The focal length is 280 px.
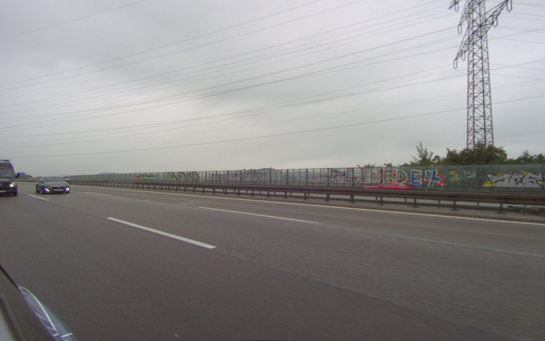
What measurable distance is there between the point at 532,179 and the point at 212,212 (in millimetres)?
27180

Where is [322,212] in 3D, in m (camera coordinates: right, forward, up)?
(2.00, 10.48, -1.53)

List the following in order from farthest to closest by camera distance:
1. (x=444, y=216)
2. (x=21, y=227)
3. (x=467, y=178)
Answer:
(x=467, y=178)
(x=444, y=216)
(x=21, y=227)

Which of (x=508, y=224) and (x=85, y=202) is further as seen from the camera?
(x=85, y=202)

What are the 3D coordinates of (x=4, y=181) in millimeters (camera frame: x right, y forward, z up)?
(-20369, 21836, -880)

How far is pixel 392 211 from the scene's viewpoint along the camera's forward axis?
10.5 meters

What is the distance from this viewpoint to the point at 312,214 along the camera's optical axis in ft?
32.8

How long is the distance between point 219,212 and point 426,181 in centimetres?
2558

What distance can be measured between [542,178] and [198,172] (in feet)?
164

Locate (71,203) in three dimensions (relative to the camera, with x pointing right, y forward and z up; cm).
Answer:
(-1049, 1512, -176)

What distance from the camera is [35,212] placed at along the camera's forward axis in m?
11.5

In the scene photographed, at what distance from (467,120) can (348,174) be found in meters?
27.9

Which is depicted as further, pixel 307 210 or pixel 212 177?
pixel 212 177

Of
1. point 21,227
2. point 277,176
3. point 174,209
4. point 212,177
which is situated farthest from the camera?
point 212,177

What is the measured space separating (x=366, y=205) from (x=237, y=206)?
5522 millimetres

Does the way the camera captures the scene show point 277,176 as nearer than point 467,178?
No

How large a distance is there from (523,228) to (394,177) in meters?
25.1

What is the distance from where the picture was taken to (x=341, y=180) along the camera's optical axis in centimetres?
3525

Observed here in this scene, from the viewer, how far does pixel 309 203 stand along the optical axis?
13.5 meters

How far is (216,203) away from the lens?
14106 millimetres

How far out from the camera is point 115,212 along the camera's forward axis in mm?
11047

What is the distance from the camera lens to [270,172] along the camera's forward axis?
43.9 metres

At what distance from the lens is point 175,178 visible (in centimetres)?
6325
